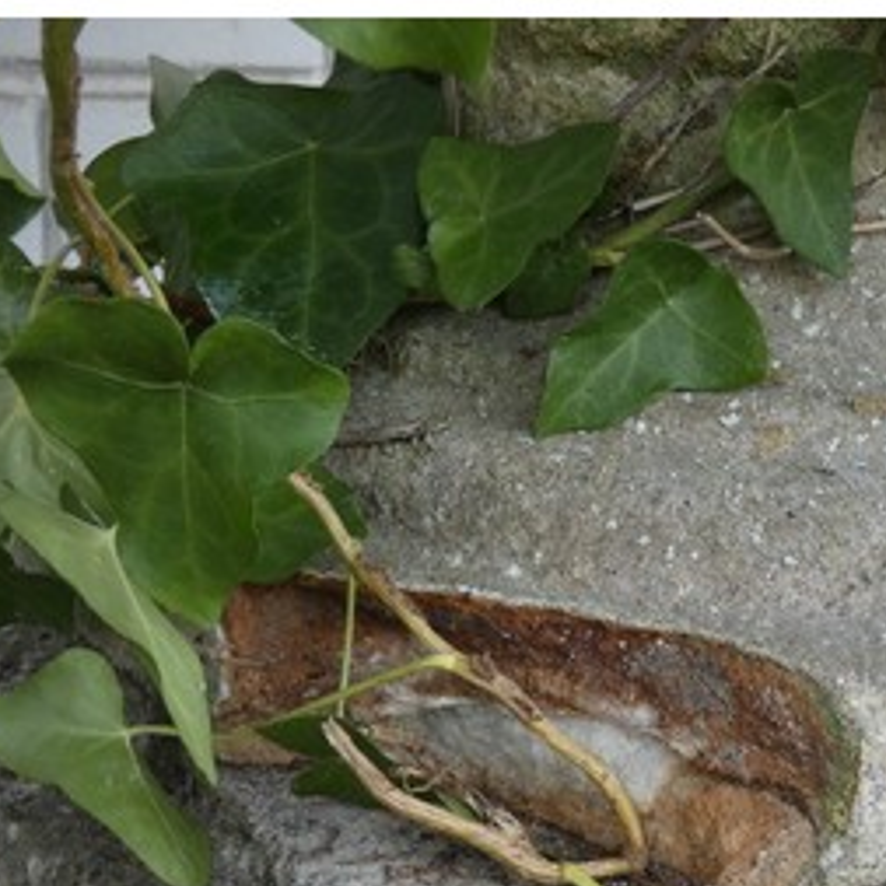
(1) Looking at this photo, what's the depth of the gray stone block located at column 870, row 576, in centimeters?
Solution: 75.9 cm
(2) distance from camera to the green ivy leaf located at column 180, row 432, in centimeters?
Solution: 68.6 cm
